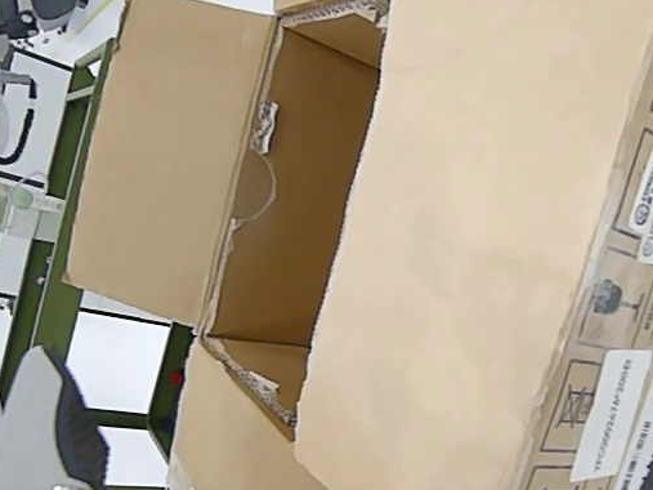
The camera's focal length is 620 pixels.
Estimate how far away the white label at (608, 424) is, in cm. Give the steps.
Real size ≈ 5.0 cm
Edges: (593, 479), (629, 351)
Size in the image = √((629 − 593)² + (479 − 351)²) = 133 px
Depth = focal length × real size / size in the image = 620 × 5.0 / 133 = 23.3 cm
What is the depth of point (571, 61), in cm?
19.7
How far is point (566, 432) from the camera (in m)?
0.208
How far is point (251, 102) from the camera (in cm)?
41.6
